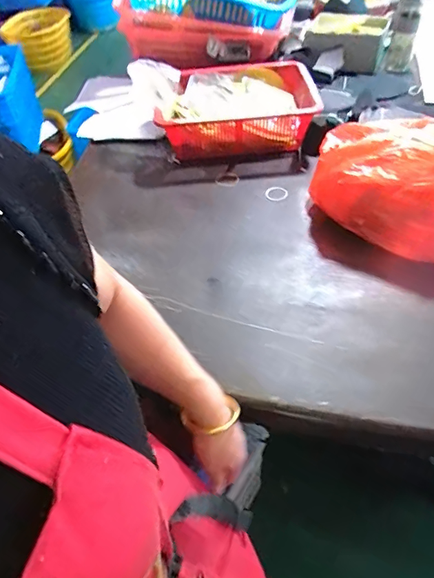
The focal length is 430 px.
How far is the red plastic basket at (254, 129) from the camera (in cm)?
116.8
